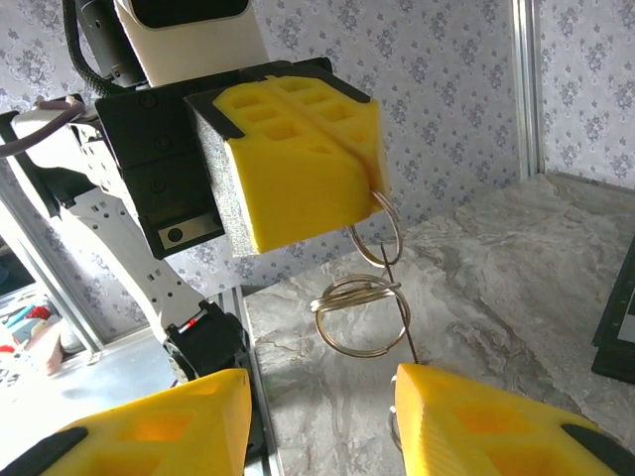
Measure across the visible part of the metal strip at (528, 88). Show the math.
Real span ≈ 4.6 cm
Opposite edges: (516, 89), (539, 88)
Span in the image = √((539 - 516)² + (89 - 88)²) = 23 px
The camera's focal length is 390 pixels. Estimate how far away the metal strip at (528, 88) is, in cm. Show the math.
Distance from the camera = focal length × real span / span in the image = 390 × 4.6 / 23 = 78.0 cm
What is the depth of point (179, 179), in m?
0.15
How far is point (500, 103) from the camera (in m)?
0.84
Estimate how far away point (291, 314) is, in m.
0.67
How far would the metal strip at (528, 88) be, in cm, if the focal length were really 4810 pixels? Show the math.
Distance from the camera = focal length × real span / span in the image = 4810 × 4.6 / 23 = 962.0 cm
